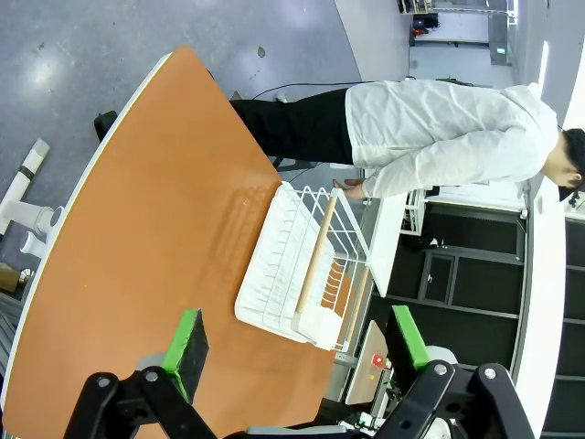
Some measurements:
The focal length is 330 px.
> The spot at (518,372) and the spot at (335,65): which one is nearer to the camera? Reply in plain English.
I'd say the spot at (335,65).
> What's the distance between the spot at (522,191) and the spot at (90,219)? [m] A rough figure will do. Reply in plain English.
The distance is about 6.2 metres.
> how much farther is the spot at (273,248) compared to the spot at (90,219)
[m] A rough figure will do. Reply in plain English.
0.4 metres farther.
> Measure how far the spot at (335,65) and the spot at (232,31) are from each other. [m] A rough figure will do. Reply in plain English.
Close to 1.6 metres.
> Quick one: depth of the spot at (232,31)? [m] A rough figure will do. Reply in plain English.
Estimated at 1.6 metres.
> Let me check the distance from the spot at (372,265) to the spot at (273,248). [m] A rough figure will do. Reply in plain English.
Roughly 0.8 metres.
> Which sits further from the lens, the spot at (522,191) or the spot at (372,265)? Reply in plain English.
The spot at (522,191) is more distant.
